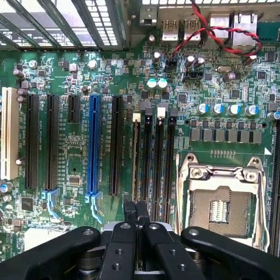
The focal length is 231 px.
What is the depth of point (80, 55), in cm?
21.4
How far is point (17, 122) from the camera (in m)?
0.219
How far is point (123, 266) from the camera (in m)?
0.075
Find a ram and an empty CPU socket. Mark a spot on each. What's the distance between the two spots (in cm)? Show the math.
Ram: at (135, 157), depth ≈ 20.8 cm
Empty CPU socket: at (221, 206), depth ≈ 20.4 cm
Offset in the image plane ≈ 8.9 cm
Depth offset = 20.8 − 20.4 = 0.4 cm
Straight-line distance = √(offset in the image plane² + depth offset²) = √(8.9² + 0.4²) = 8.9 cm
